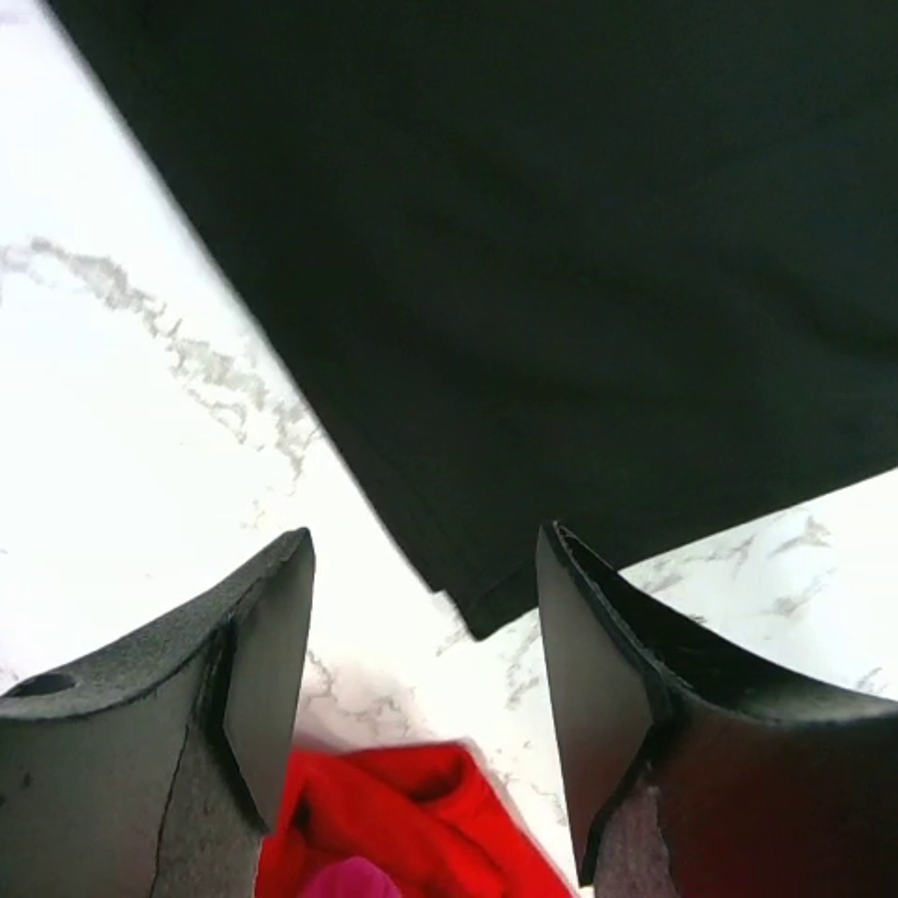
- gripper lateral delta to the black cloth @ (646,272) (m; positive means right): 0.056
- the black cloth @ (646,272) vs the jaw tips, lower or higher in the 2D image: higher
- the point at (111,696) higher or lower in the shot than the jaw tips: lower
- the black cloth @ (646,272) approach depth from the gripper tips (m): 0.071
